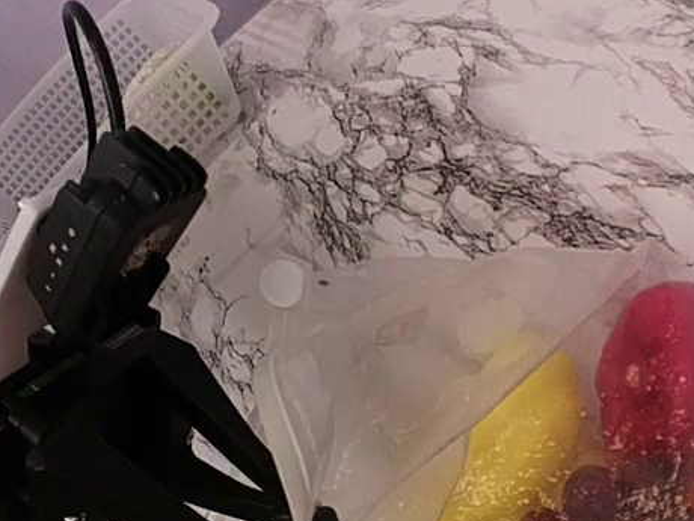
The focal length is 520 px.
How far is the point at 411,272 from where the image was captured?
0.303 meters

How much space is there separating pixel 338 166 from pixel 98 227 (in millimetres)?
284

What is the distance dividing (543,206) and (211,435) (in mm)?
229

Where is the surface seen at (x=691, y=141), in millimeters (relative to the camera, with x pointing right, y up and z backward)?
(216, 74, -271)

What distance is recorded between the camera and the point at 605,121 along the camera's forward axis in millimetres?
303

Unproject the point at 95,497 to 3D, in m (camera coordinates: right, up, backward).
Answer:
(-0.065, -0.063, -0.116)

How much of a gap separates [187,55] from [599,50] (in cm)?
30.7

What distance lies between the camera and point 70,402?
0.435ft

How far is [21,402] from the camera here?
0.413 feet

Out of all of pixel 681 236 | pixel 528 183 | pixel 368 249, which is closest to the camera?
pixel 681 236

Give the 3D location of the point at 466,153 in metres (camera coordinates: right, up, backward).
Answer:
(0.080, 0.071, -0.336)

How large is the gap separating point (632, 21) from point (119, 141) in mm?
383

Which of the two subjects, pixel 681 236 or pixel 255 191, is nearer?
pixel 681 236

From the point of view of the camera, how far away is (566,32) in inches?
13.81

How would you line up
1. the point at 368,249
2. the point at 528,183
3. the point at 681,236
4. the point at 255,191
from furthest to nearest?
the point at 255,191
the point at 368,249
the point at 528,183
the point at 681,236

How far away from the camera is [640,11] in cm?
33.1

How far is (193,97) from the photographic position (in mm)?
396

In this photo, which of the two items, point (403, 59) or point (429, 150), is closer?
point (429, 150)

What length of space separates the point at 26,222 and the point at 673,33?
41.0cm

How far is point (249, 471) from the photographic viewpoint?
16.0 centimetres

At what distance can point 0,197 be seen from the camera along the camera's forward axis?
0.525 meters

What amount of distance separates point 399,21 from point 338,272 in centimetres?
24.9

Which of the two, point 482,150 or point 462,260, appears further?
point 482,150
